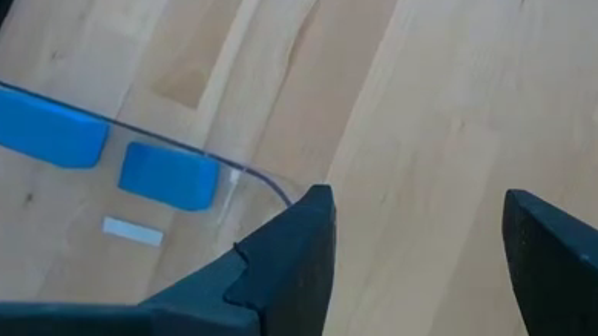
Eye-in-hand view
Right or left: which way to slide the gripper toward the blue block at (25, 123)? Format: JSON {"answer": "left"}
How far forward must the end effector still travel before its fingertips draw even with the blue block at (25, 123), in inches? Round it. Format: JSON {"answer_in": 7}
